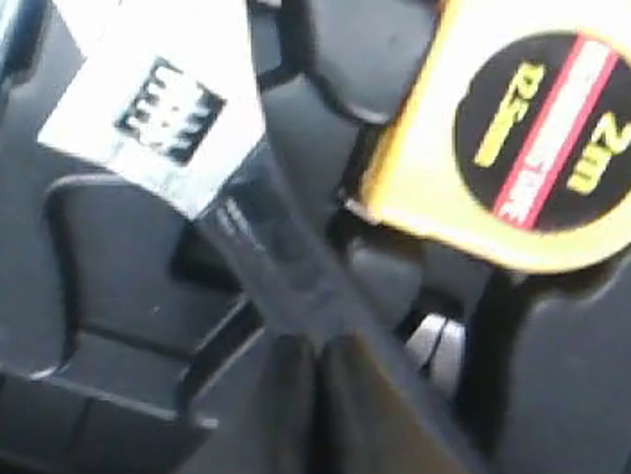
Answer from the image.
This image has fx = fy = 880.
In the real scene, point x=456, y=241 and point x=219, y=49 are separated by 6.4 centimetres, point to point.
Point x=463, y=254 sits 20.3 centimetres from the camera.
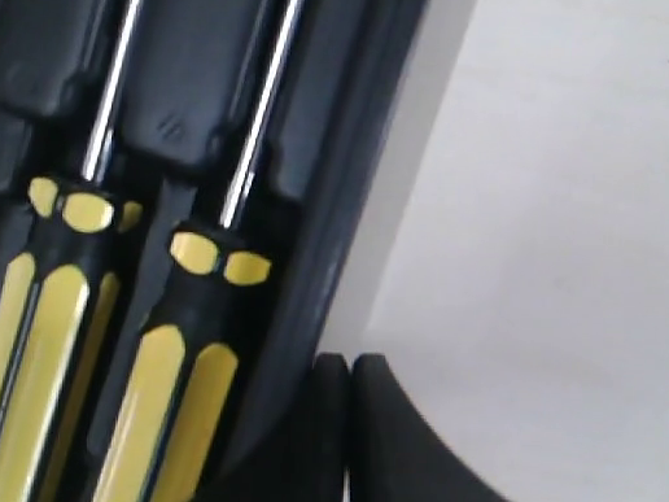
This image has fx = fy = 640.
In the real scene, point x=215, y=97 and point x=521, y=353 are separated by 7.3 centimetres, point to point.
Point x=424, y=116 sits 12.1 centimetres from the camera.
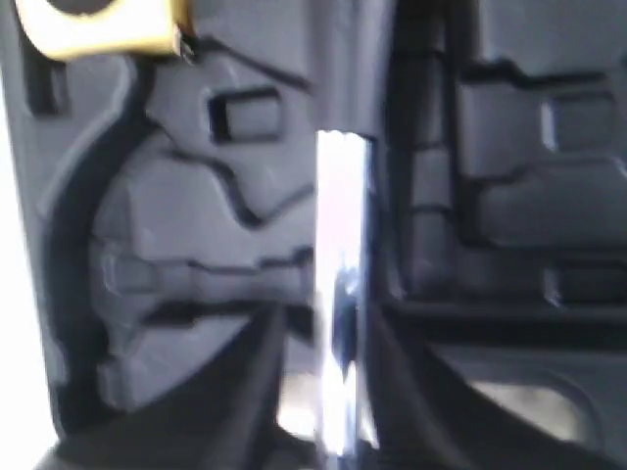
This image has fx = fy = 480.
In the real scene, point x=405, y=123 and point x=513, y=450 are separated by 9.1 centimetres, point to point.
Point x=422, y=382 sits 7.9 centimetres from the camera.
